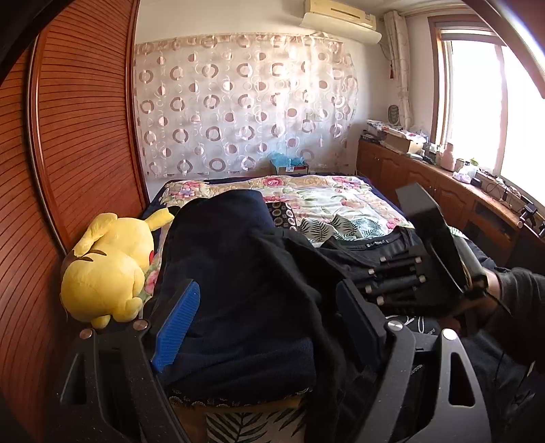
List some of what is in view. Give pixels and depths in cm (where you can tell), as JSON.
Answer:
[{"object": "yellow plush toy", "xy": [109, 265], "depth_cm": 39.4}, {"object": "floral bedspread", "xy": [323, 204], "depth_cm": 111.9}, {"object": "folded navy garment", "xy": [231, 272], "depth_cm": 22.1}, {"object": "wooden sideboard", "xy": [443, 190], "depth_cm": 111.1}, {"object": "wooden wardrobe doors", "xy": [78, 153]}]

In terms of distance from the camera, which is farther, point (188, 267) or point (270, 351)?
point (188, 267)

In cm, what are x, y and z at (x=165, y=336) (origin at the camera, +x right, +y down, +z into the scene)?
(-4.3, 4.4, 7.3)

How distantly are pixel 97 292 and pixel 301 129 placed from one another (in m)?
2.00

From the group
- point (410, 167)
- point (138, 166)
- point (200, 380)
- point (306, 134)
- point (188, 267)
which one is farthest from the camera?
point (306, 134)

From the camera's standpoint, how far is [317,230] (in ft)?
2.73

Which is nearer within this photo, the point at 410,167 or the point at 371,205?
the point at 371,205

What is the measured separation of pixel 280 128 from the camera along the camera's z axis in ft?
5.96

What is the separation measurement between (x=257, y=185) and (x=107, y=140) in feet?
3.00

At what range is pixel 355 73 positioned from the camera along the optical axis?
1568 mm

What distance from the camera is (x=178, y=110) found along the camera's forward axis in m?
1.54

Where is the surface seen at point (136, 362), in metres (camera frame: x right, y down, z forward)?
(-0.045, 0.046, 0.052)

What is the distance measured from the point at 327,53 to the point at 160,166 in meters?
1.96

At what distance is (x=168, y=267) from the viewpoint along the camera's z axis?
0.25 m

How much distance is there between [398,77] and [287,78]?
3.809 ft

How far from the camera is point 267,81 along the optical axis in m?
1.55

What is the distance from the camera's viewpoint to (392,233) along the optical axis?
0.41 m

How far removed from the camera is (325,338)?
16.4cm
